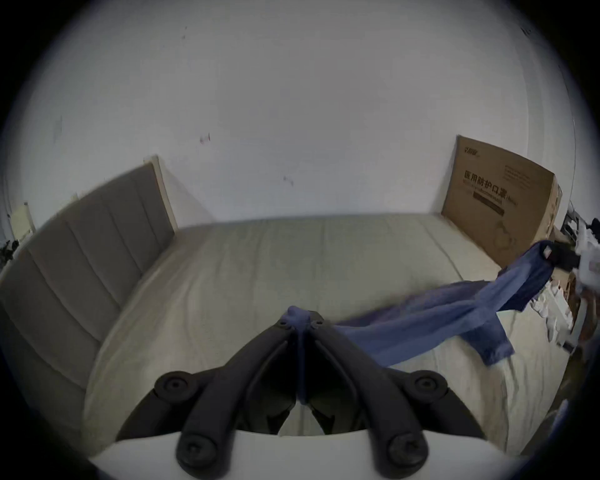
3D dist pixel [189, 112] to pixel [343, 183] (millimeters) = 734
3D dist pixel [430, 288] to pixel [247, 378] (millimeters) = 535
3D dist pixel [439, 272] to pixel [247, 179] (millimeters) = 805
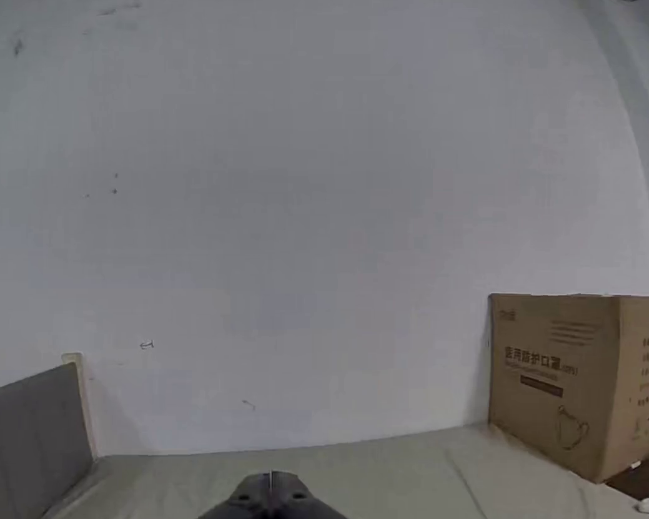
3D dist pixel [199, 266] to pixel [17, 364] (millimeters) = 816
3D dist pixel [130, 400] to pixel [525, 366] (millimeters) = 1366
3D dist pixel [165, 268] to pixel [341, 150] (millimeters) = 735
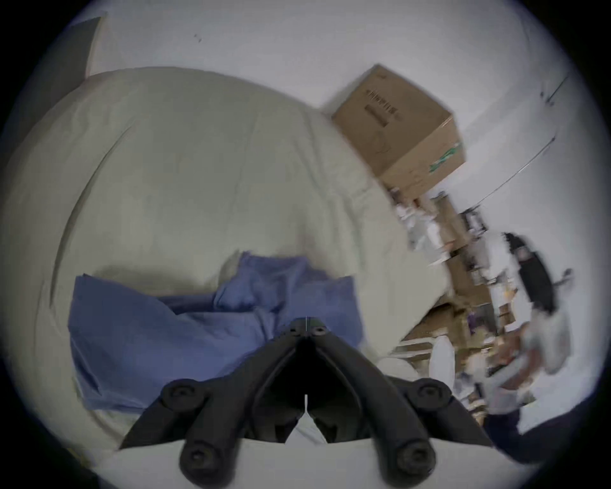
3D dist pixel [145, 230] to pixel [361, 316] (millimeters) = 373
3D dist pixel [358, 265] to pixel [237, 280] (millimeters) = 257
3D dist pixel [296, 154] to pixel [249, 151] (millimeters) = 145
